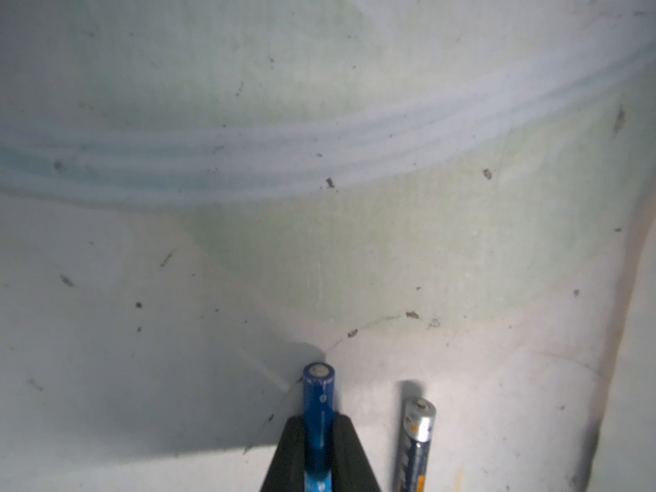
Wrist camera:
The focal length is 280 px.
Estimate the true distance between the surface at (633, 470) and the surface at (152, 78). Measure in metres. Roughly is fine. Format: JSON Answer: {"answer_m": 0.19}
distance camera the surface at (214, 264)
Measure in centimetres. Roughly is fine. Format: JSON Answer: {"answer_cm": 8}
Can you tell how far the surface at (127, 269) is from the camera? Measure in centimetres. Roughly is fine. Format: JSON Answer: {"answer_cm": 8}
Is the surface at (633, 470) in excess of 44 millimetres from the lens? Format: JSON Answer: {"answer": true}
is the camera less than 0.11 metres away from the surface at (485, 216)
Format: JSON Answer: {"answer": true}
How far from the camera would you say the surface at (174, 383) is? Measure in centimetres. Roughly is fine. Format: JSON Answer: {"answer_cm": 8}
